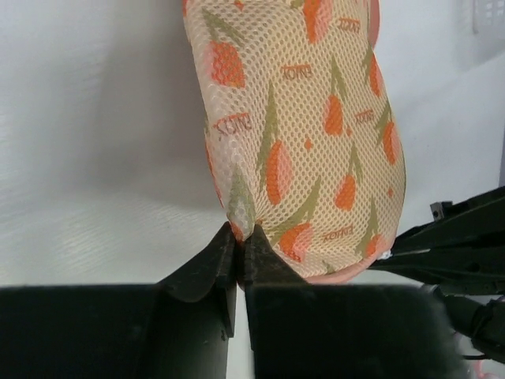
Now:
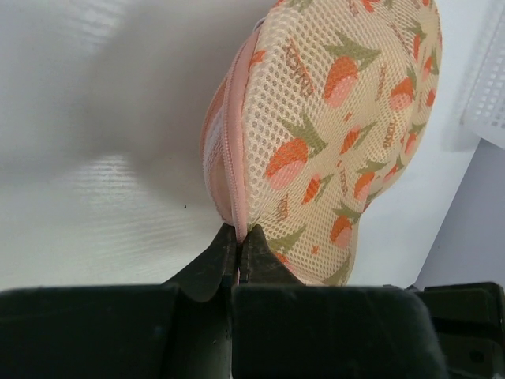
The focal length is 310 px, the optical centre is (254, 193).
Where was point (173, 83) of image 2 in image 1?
[143, 169]
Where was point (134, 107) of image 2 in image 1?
[121, 203]
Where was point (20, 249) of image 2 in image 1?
hidden
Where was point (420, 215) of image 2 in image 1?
[465, 145]
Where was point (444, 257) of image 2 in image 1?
out of view
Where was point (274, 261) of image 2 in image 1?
on the gripper
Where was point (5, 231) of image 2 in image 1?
hidden
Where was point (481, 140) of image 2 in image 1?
out of view
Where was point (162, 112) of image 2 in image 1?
[144, 195]
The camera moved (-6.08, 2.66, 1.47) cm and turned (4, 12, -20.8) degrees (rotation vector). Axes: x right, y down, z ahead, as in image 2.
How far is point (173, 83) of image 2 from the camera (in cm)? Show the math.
In image 1: (143, 169)
Lens distortion: small
Without the rotation = (143, 169) rotated by (-4, -12, 20.8) degrees = (79, 135)
Shift in x = 79 - 173 = -94 px
Pixels from centre = 79 - 254 = -175 px
Depth = (focal length · move right - pixels from centre · move ahead) / shift = (310 · (-6.08) - (-175) · 1.47) / (-94) = (-1884.8 - (-257.25)) / (-94) = -1627.55 / (-94) = 17.3 cm
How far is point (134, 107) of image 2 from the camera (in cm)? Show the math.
In image 1: (121, 203)
Lens distortion: small
Without the rotation = (121, 203) rotated by (-4, -12, 20.8) degrees = (39, 160)
Shift in x = 39 - 134 = -95 px
Pixels from centre = 39 - 254 = -215 px
Depth = (focal length · move right - pixels from centre · move ahead) / shift = (310 · (-6.08) - (-215) · 1.47) / (-95) = (-1884.8 - (-316.05)) / (-95) = -1568.75 / (-95) = 16.5 cm
